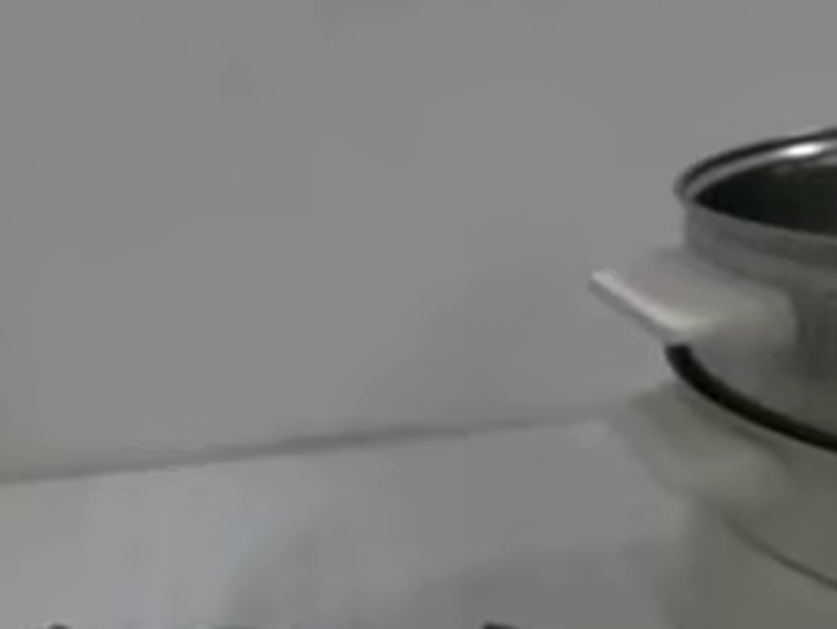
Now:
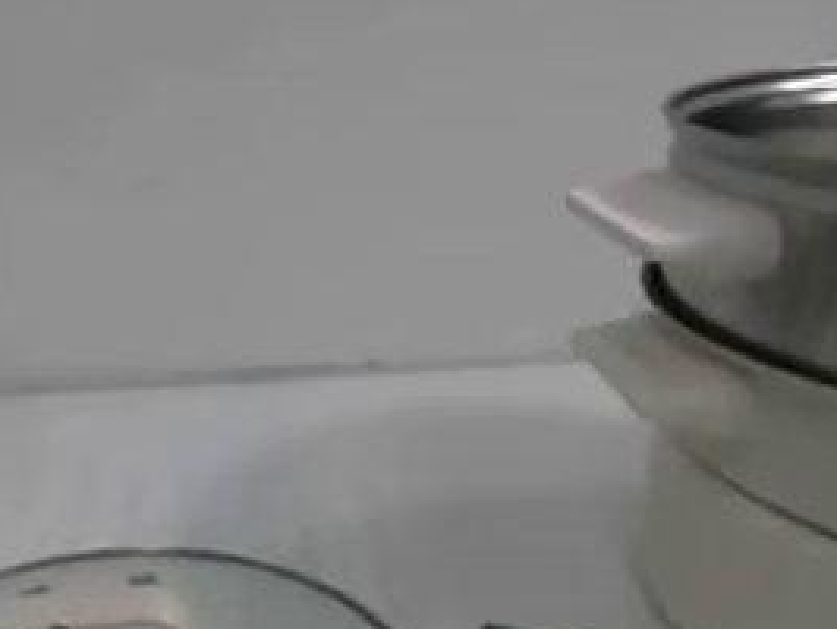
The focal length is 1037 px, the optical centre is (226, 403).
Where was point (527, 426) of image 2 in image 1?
[565, 487]
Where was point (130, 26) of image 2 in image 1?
[158, 122]
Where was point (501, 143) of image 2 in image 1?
[522, 211]
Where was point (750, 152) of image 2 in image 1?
[760, 235]
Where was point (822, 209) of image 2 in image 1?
[835, 290]
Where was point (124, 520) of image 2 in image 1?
[175, 601]
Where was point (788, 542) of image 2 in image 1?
[827, 607]
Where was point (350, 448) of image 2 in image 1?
[392, 517]
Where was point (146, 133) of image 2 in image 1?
[177, 221]
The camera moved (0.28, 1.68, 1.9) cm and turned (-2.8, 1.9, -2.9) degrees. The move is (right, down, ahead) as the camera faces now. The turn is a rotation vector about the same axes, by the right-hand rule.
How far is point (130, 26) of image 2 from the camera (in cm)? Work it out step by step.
Same point in image 1: (158, 122)
Lens distortion: small
Without the rotation = (158, 122) rotated by (2.8, -1.9, 2.9) degrees = (138, 62)
Parallax in y = 62 - 26 = 36 px
Pixels from centre = 62 - 403 = -341 px
Depth = (focal length * move down - pixels from centre * move ahead) / parallax = (1037 * 1.68 - (-341) * 1.9) / 36 = (1742.16 - (-647.9)) / 36 = 2390.06 / 36 = 66.4 cm
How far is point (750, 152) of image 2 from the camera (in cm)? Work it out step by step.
Same point in image 1: (760, 235)
Lens distortion: small
Without the rotation = (760, 235) rotated by (2.8, -1.9, 2.9) degrees = (730, 212)
Parallax in y = 212 - 152 = 60 px
Pixels from centre = 212 - 403 = -191 px
Depth = (focal length * move down - pixels from centre * move ahead) / parallax = (1037 * 1.68 - (-191) * 1.9) / 60 = (1742.16 - (-362.9)) / 60 = 2105.06 / 60 = 35.1 cm
